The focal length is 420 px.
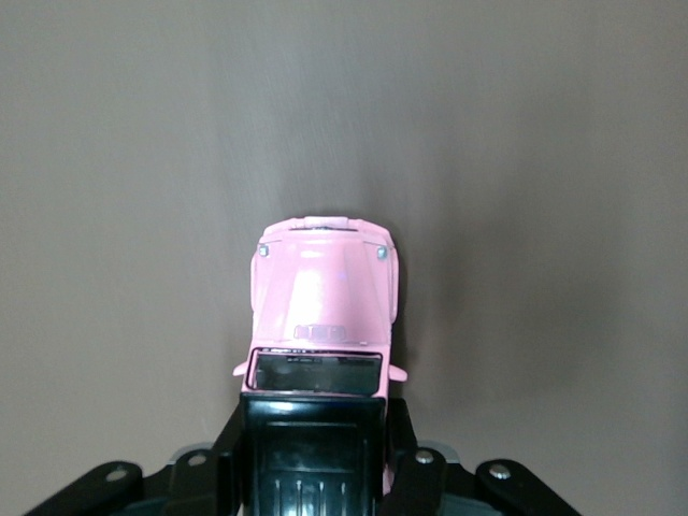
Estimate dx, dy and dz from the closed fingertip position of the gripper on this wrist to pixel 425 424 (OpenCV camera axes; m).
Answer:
(0.042, 0.004, 0.007)

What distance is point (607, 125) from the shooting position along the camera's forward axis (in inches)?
5.98

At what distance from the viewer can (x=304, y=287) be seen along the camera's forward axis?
132 millimetres

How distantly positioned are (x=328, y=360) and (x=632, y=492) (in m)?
0.144

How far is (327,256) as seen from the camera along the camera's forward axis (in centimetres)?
13.2

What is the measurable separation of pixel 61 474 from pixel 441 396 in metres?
0.172

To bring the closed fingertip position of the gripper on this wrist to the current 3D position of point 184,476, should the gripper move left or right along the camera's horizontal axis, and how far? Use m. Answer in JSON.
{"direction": "left", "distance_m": 0.031}

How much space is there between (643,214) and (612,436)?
89 millimetres

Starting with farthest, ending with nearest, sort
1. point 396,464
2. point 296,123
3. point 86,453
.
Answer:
point 86,453 > point 296,123 > point 396,464

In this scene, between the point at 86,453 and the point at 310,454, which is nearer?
the point at 310,454

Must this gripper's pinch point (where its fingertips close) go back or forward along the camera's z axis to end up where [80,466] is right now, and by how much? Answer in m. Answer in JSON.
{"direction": "forward", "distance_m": 0.020}

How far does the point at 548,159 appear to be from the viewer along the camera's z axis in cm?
15.5

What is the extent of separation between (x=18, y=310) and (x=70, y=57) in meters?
0.107

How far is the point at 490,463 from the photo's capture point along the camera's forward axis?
10.9cm

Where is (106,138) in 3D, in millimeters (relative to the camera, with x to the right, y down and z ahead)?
(-96, -50, 165)

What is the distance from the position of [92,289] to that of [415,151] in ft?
0.472

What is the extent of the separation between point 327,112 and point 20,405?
184 mm

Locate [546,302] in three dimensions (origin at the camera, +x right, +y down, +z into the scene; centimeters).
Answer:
(7.8, 1.6, 16.1)

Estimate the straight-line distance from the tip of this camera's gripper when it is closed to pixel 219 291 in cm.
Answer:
6.6

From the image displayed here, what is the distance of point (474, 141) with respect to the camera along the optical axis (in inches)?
6.14

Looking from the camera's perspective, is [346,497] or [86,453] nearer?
[346,497]

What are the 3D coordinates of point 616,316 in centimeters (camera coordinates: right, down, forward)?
(10.4, 2.1, 16.0)

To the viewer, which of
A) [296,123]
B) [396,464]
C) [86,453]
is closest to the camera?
[396,464]

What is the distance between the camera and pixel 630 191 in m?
0.154

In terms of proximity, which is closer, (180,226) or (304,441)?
(304,441)

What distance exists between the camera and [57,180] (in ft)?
0.554

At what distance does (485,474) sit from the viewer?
0.106 m
